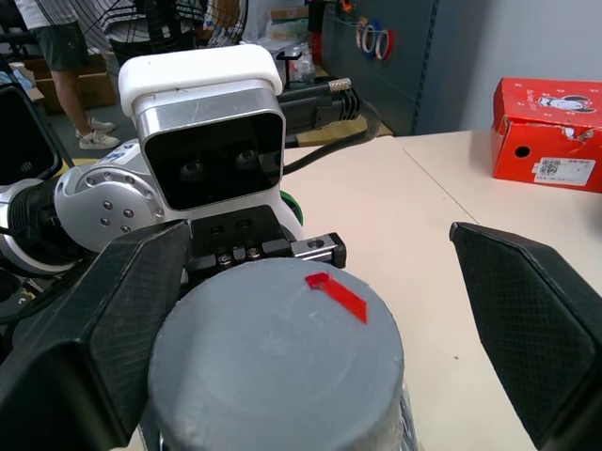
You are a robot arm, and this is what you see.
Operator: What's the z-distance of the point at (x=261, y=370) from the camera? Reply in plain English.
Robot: The point at (x=261, y=370) is at a depth of 0.067m.
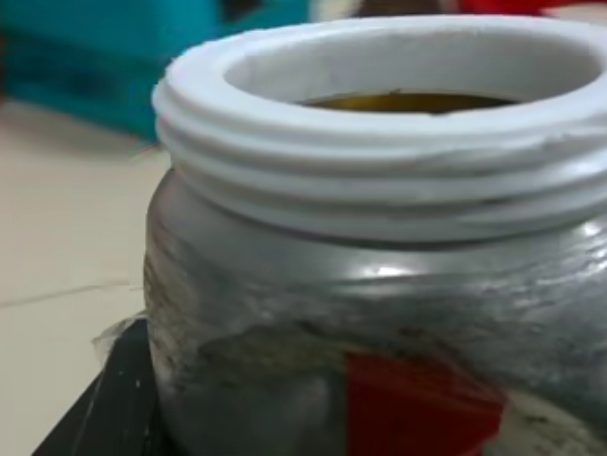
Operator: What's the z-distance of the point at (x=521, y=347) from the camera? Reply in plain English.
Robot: The point at (x=521, y=347) is at a depth of 0.053m.
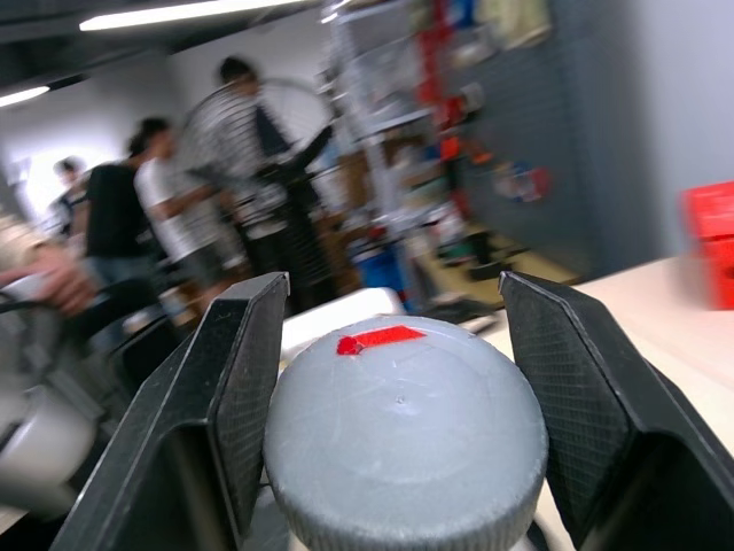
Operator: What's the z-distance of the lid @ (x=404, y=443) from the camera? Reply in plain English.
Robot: The lid @ (x=404, y=443) is at a depth of 0.068m.
